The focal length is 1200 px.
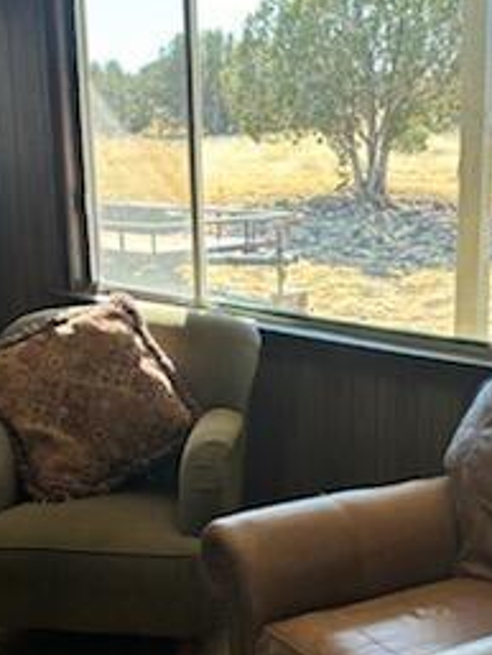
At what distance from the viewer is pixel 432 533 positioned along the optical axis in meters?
2.50

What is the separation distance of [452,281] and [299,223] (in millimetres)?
601

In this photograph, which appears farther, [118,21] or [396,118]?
[118,21]

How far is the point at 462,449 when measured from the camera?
8.48 feet

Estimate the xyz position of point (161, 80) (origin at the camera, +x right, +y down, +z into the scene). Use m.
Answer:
(-0.26, -0.77, 3.94)

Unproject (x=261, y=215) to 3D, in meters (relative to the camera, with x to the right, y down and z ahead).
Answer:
(0.05, -0.33, 3.71)

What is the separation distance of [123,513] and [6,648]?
55cm

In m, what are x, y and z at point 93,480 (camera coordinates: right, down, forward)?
(-0.40, 0.40, 3.16)

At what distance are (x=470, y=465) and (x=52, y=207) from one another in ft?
7.22

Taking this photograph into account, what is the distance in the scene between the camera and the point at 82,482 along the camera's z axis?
10.3 ft

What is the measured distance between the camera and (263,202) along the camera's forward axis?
3.70 meters

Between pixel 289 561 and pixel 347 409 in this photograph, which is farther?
pixel 347 409

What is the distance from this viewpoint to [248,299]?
3761 millimetres

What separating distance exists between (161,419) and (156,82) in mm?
1262

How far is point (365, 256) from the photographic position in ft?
11.2

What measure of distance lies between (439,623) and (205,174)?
1993 mm

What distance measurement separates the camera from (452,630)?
7.22 ft

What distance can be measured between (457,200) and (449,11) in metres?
0.46

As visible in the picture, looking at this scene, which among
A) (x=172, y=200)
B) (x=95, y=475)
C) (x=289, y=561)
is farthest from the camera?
(x=172, y=200)

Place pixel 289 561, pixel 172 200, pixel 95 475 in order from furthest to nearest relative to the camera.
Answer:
pixel 172 200
pixel 95 475
pixel 289 561

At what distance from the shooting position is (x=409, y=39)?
324cm

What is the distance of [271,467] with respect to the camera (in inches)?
142

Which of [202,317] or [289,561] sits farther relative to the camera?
[202,317]
